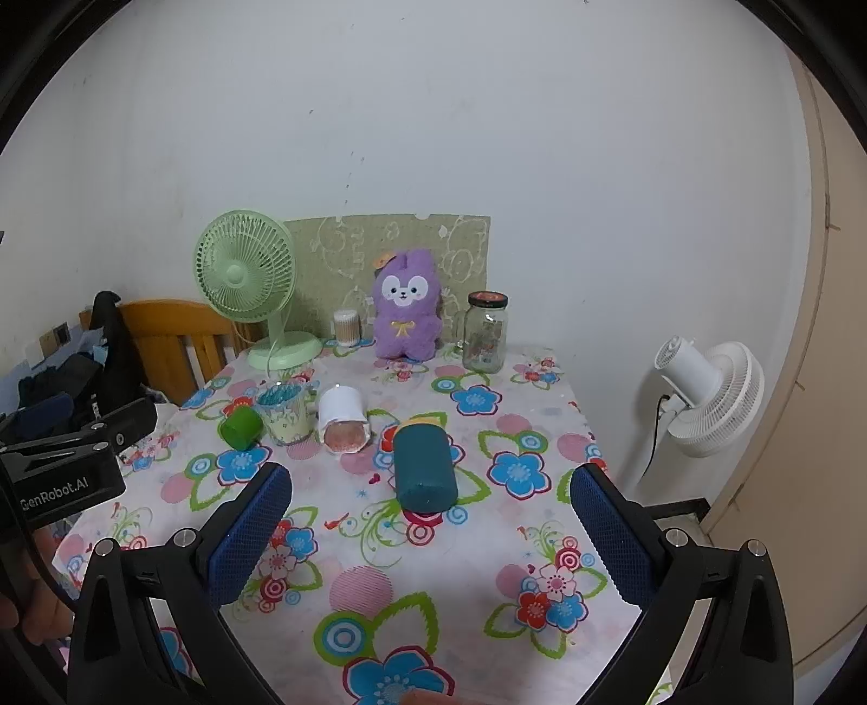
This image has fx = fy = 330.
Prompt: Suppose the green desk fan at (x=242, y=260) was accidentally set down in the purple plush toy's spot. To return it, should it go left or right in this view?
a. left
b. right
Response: a

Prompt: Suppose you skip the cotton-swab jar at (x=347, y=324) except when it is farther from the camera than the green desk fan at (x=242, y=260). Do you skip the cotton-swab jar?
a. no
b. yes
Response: a

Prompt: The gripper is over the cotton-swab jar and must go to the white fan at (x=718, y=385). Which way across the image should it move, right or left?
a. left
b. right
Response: b

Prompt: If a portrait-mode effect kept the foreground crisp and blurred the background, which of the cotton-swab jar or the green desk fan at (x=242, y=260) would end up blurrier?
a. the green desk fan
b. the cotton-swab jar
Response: b

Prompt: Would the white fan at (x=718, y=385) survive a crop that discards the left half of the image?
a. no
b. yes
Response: b

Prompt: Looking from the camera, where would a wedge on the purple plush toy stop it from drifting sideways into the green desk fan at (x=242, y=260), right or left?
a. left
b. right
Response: a

